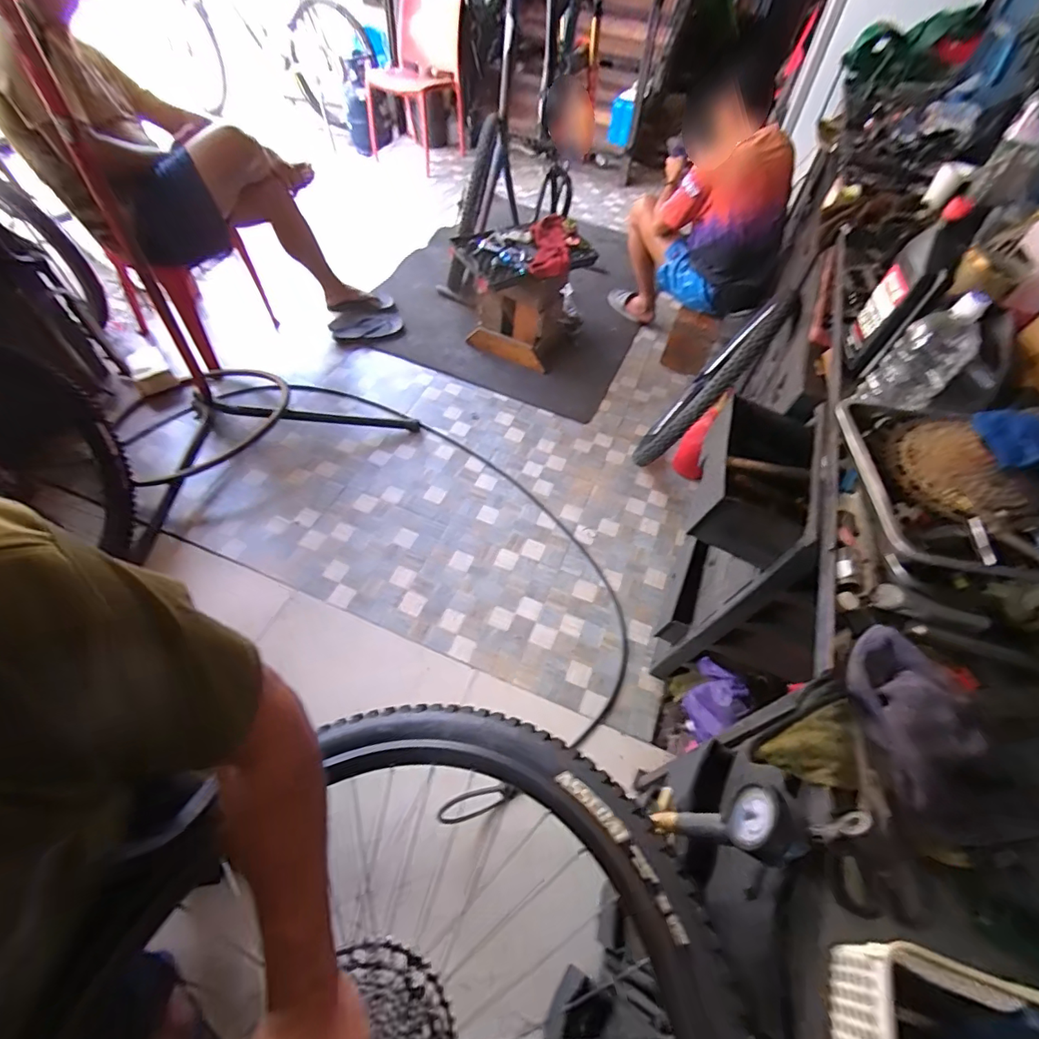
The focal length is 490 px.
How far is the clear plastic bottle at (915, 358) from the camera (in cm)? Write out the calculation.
Edge pixels: (987, 294), (879, 405)
Actual size: about 22.1 cm
Apparent size = sqrt((987 - 879)^2 + (405 - 294)^2) = 155 px
Distance from the camera = focal length * actual size / apparent size = 490 * 22.1 / 155 = 69.9 cm
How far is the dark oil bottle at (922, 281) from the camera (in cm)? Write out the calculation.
Edge pixels: (980, 209), (847, 368)
Actual size: about 34.0 cm
Apparent size = sqrt((980 - 847)^2 + (368 - 209)^2) = 207 px
Distance from the camera = focal length * actual size / apparent size = 490 * 34.0 / 207 = 80.5 cm
